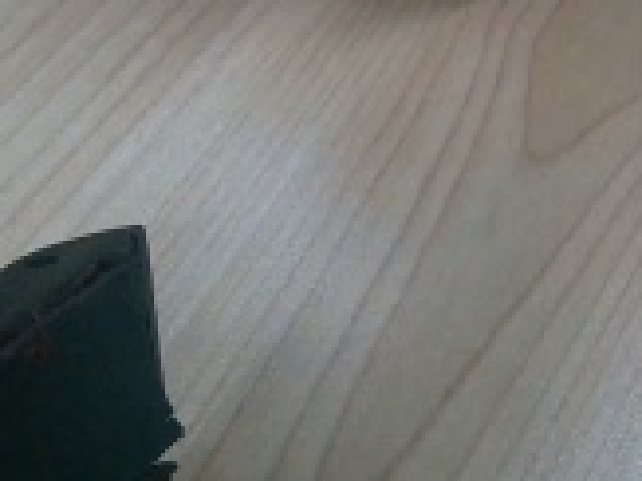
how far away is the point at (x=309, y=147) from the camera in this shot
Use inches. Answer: 4.9 inches
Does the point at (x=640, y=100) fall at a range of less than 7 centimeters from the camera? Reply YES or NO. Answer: NO
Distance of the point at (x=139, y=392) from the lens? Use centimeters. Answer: 8.4 centimeters
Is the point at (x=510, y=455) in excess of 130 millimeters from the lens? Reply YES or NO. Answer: NO
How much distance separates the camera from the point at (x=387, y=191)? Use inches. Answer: 4.7 inches
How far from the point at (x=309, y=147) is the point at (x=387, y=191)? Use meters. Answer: 0.014 meters
